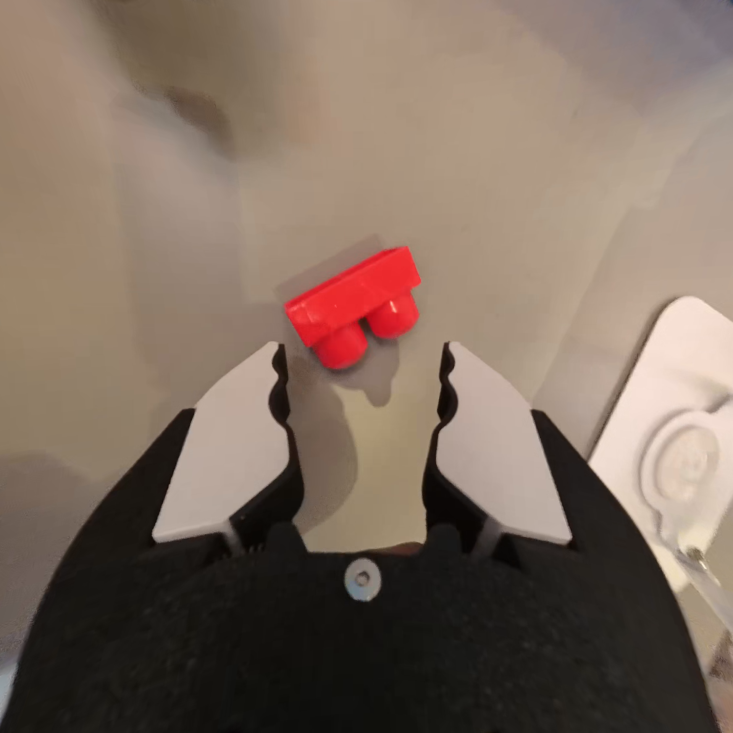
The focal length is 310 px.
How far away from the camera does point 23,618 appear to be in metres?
0.159

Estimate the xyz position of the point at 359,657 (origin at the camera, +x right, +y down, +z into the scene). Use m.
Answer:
(-0.001, 0.039, 0.041)

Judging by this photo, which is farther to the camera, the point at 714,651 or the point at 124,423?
the point at 714,651

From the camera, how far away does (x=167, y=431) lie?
81 millimetres

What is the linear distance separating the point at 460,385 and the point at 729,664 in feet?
3.404

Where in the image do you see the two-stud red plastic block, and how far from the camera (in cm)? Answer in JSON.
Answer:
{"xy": [353, 307], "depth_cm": 14.0}

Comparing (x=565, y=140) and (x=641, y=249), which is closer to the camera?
(x=565, y=140)

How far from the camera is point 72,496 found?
15.5cm

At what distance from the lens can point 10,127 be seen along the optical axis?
0.127 metres

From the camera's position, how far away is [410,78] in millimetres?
159

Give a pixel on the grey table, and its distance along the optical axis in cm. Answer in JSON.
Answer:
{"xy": [159, 238], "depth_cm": 14.6}

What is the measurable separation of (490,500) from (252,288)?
0.473 ft

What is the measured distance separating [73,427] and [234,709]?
0.170 meters

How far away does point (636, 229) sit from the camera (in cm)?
20.8

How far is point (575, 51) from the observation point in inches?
6.98

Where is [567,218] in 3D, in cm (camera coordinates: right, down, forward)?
(12.8, -9.3, 19.5)

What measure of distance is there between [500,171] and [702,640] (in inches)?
18.81

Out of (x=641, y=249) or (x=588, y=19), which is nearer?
(x=588, y=19)

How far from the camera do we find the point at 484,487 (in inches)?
2.68
